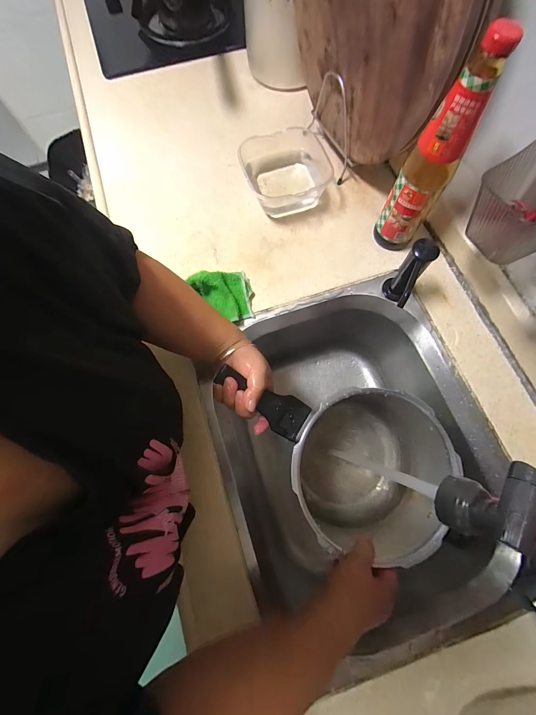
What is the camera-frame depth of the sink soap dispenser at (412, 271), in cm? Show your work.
Edge pixels: (431, 239), (389, 300)
Actual size across the line of sight ≈ 11.5 cm
Apparent size = √((431 − 389)² + (300 − 239)²) = 74 px
Focal length ≈ 290 px
Distance = focal length × actual size ÷ apparent size = 290 × 11.5 ÷ 74 = 45.1 cm
